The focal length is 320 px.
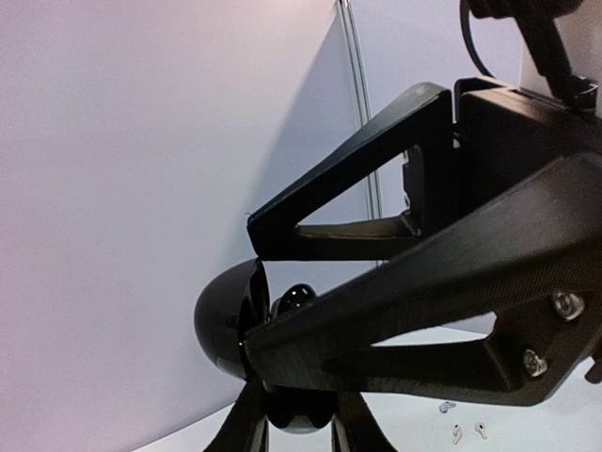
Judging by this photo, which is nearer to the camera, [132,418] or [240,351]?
[240,351]

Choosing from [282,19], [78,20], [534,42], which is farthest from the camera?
[282,19]

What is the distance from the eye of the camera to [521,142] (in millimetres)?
68

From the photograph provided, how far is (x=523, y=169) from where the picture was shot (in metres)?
0.070

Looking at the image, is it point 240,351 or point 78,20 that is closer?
point 240,351

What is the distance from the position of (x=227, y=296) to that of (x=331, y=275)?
0.704m

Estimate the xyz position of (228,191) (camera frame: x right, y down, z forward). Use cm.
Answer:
(-12.6, -5.3, 56.1)

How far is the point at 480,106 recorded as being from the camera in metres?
0.082

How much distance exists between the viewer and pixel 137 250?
0.443 m

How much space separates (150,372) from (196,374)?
8.8cm

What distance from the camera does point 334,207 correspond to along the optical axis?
0.779m

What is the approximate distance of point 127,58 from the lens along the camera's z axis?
408 mm

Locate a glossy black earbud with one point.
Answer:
(299, 298)

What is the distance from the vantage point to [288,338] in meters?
0.061

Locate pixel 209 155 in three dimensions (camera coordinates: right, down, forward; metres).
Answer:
(-0.154, -0.113, 0.529)

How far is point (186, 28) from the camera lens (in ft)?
1.555

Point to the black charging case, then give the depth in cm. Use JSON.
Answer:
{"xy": [224, 325], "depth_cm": 7.6}

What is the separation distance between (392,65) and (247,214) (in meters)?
0.555

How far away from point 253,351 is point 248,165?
547mm
